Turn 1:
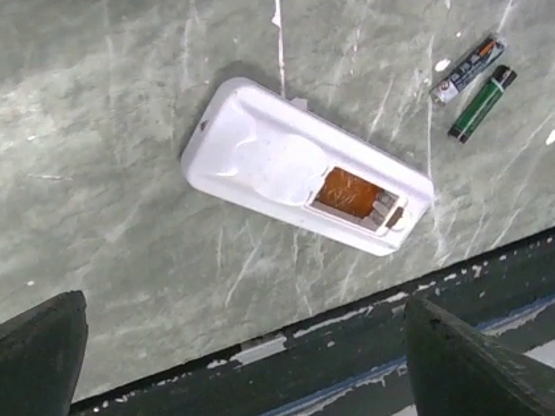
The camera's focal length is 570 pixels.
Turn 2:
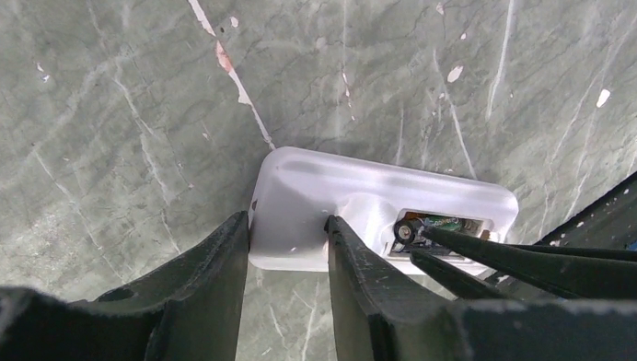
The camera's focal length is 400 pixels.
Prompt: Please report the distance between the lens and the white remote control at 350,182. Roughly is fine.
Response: Roughly 0.15 meters

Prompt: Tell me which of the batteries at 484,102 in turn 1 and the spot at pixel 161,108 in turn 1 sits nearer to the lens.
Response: The spot at pixel 161,108 in turn 1

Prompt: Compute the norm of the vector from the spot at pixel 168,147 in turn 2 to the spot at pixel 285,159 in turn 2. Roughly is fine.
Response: Roughly 0.04 meters

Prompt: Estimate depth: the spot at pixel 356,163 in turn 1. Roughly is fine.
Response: Roughly 0.26 meters

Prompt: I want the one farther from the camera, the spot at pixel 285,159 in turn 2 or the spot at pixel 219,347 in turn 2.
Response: The spot at pixel 285,159 in turn 2

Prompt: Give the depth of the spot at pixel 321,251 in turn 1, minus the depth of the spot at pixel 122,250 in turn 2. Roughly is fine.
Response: 0.16 meters

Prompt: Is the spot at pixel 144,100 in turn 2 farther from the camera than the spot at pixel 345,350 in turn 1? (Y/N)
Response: N

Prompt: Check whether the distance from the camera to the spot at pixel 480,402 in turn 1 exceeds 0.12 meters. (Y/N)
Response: N

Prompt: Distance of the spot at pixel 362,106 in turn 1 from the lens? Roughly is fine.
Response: Roughly 0.27 meters

